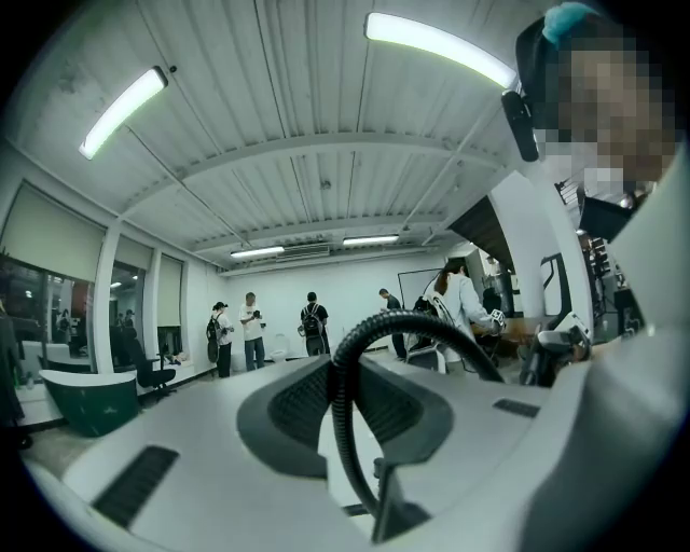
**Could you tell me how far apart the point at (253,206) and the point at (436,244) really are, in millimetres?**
Straight line: 4264 mm.

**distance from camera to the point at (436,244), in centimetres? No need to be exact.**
Around 398 cm.

